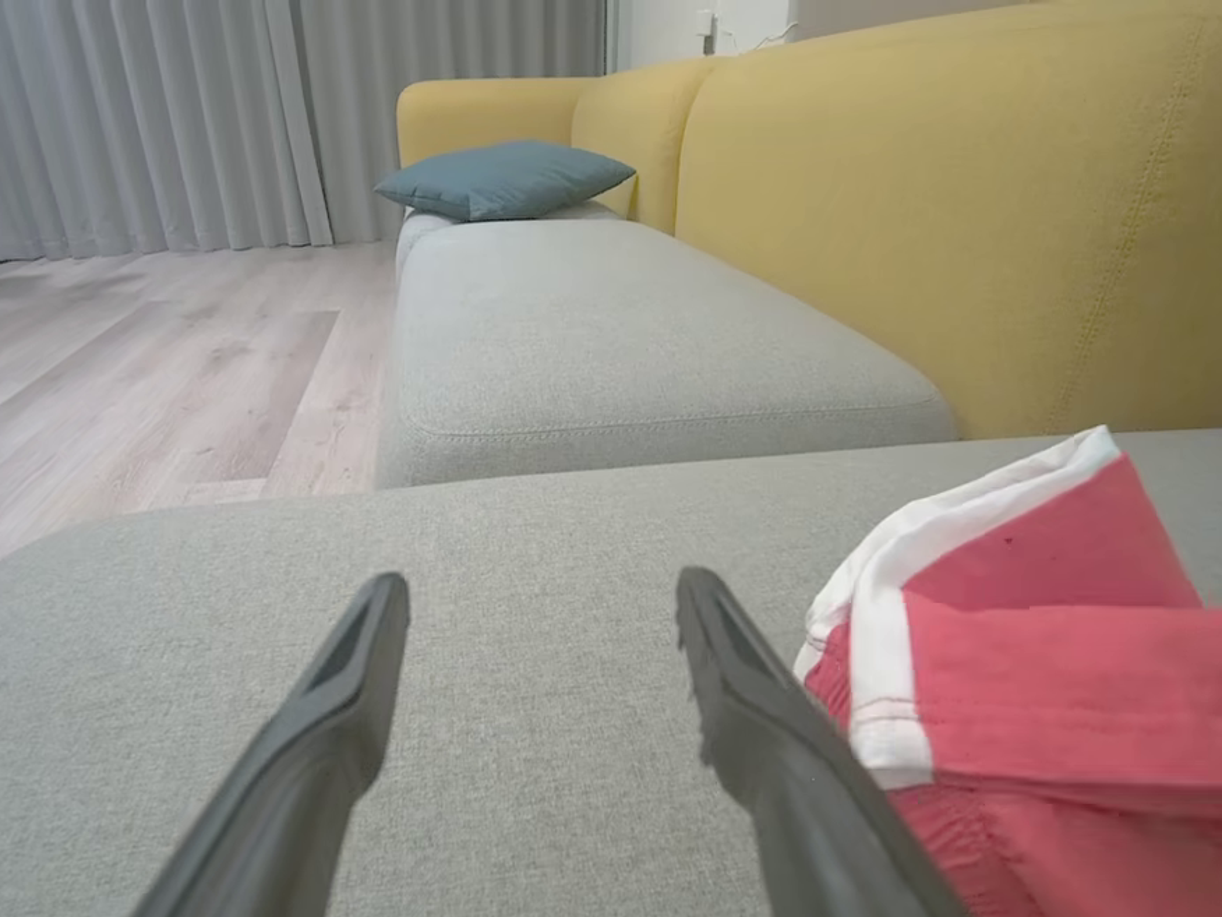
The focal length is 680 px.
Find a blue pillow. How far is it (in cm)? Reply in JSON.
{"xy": [504, 179], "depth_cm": 153.2}
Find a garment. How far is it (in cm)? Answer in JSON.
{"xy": [1109, 726], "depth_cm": 15.9}
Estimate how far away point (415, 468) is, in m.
0.603
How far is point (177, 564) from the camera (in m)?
0.361
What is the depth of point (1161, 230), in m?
0.518
